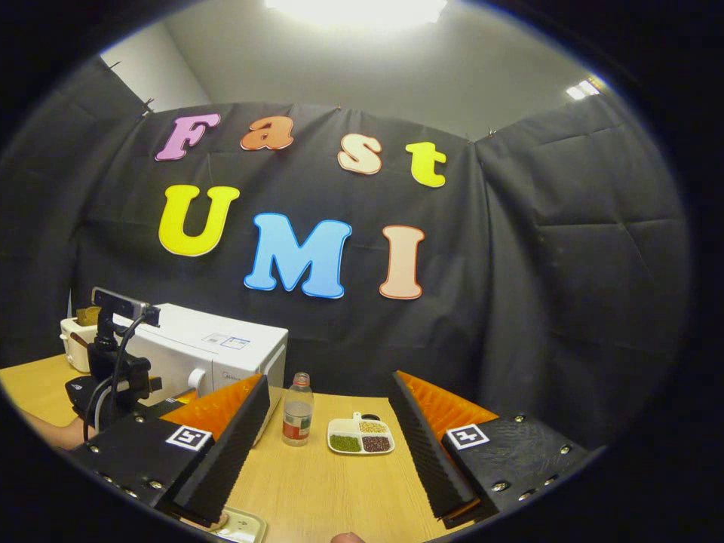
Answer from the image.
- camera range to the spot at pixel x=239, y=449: 2.7 inches
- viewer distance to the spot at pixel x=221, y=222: 29.7 inches
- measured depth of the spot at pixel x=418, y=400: 4.4 inches
